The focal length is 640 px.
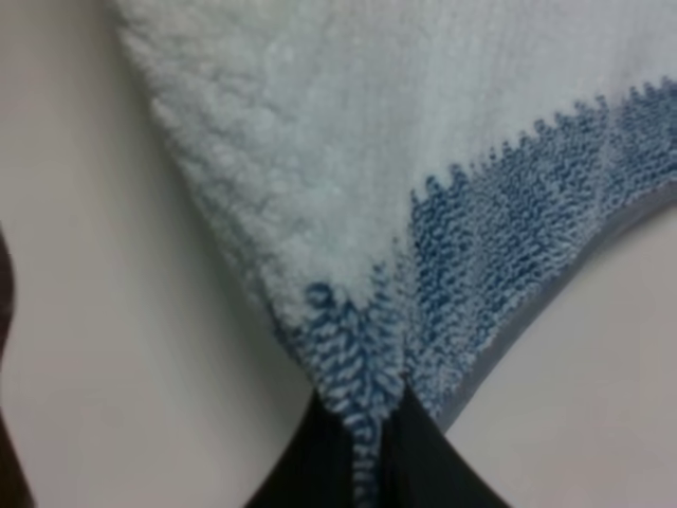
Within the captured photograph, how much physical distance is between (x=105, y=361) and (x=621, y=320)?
0.187 meters

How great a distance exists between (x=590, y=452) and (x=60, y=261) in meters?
0.203

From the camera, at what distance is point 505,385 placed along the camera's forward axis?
0.241 metres

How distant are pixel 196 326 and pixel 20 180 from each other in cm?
7.4

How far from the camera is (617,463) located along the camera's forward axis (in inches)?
9.71

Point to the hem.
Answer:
(525, 313)

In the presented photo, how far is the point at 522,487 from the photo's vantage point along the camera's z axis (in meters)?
0.247

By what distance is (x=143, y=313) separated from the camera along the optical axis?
22.1cm

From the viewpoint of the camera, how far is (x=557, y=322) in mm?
240

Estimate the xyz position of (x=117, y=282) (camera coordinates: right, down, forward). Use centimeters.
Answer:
(-7.4, 0.9, 21.9)

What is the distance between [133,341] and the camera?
0.222 meters

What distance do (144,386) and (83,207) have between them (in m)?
0.064

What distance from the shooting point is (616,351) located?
243mm

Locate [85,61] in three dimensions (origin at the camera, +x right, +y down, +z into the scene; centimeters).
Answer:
(-8.1, -6.2, 20.7)

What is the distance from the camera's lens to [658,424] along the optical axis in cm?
24.6
